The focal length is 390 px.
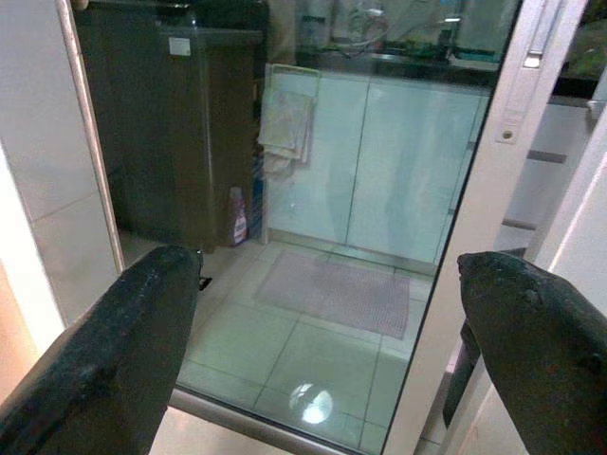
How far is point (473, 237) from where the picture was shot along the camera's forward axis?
19.55 inches

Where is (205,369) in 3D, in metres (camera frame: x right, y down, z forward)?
(-0.246, 0.356, 0.934)

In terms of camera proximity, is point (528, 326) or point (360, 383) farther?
point (360, 383)

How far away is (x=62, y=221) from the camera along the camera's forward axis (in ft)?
2.047

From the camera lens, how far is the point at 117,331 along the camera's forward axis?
0.207 feet

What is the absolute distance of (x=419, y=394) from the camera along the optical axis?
70.4 centimetres

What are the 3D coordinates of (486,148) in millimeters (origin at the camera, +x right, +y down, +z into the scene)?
(210, -88, 445)

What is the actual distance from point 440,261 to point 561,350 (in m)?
0.500

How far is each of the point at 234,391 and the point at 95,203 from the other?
0.534 metres

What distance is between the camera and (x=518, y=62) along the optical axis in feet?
1.301

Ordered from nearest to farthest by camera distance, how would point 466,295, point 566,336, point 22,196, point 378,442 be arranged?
point 566,336
point 466,295
point 22,196
point 378,442

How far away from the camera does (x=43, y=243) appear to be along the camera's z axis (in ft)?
1.967

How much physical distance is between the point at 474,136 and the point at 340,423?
2.267 feet

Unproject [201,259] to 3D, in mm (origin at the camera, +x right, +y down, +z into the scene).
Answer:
(-28, 10, 103)

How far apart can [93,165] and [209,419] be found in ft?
2.015

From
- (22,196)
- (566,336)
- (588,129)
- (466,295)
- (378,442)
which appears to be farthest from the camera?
(378,442)

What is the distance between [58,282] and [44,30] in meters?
0.389

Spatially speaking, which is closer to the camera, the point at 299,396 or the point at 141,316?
the point at 141,316

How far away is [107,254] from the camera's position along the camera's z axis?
0.746 m

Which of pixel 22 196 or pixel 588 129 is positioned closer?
pixel 588 129

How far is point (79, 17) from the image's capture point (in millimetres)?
588

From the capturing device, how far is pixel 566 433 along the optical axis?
0.067 m

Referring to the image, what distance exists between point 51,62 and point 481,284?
0.671 meters
